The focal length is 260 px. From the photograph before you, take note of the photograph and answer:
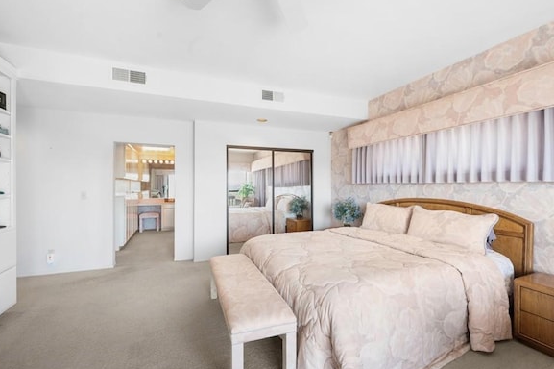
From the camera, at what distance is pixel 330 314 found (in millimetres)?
1495

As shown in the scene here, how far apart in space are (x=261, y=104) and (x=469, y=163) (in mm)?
2526

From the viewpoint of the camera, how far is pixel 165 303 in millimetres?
2734

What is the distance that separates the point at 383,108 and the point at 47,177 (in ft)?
16.2

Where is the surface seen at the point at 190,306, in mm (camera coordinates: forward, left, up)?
(2670, 873, -1225)

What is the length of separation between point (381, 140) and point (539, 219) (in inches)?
76.7

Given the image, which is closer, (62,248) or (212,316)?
(212,316)

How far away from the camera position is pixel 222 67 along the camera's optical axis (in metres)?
3.04

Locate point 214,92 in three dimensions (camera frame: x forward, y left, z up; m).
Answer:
(3.31, 0.78, 1.15)

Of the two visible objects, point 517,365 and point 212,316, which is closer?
point 517,365

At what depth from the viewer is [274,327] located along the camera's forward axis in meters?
1.48

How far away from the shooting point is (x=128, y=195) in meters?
6.61

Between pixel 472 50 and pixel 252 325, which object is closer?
pixel 252 325

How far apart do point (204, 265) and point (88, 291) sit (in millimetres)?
1453

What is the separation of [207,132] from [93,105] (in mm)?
1562

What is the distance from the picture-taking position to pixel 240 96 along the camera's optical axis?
3.46 m

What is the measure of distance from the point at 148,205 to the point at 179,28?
5.96 metres

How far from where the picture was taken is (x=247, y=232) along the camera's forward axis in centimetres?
473

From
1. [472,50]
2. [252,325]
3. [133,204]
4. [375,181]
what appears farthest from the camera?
[133,204]

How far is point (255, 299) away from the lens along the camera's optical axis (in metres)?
1.68

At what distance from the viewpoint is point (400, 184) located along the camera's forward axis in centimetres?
366

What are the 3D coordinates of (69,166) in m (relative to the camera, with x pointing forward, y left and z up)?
(3.79, 2.97, 0.26)

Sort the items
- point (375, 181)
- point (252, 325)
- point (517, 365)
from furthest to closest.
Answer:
point (375, 181), point (517, 365), point (252, 325)
